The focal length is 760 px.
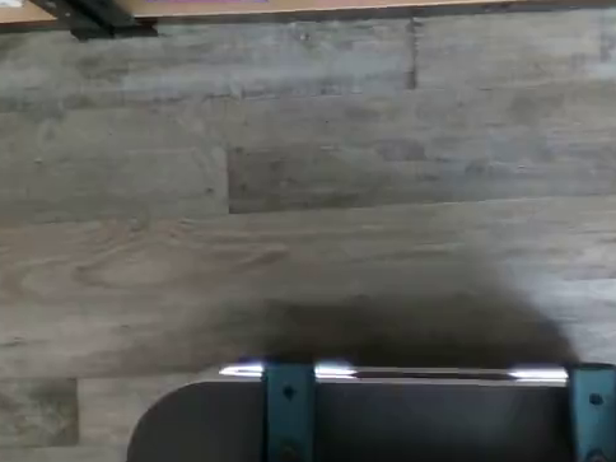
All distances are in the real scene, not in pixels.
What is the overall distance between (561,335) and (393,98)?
353 mm

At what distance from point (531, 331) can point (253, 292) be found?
342 mm

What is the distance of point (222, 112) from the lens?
965mm

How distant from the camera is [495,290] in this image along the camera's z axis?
92.1 centimetres

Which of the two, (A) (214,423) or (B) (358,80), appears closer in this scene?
(A) (214,423)

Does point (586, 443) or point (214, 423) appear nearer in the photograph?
point (586, 443)

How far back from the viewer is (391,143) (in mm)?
940

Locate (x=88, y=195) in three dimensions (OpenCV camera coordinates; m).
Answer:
(-0.275, -0.045, 0.982)

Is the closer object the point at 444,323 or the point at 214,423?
the point at 214,423

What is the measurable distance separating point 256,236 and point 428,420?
0.404 meters

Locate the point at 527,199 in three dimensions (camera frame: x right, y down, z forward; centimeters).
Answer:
(26.7, -3.9, 92.1)

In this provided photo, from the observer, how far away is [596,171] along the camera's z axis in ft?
2.999

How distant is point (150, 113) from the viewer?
976 mm

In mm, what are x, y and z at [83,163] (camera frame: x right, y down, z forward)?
(-281, -85, 983)

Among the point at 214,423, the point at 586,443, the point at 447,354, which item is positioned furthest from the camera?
the point at 447,354

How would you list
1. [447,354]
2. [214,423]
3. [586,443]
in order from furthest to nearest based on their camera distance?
1. [447,354]
2. [214,423]
3. [586,443]

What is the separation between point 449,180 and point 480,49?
0.165 metres

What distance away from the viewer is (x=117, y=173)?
3.209 feet

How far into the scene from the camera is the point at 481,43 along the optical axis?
0.932 m

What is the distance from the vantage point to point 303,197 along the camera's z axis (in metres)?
0.950

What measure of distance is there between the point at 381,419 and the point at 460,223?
1.214 feet

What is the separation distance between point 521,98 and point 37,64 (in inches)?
23.86

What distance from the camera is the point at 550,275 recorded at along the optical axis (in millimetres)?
916
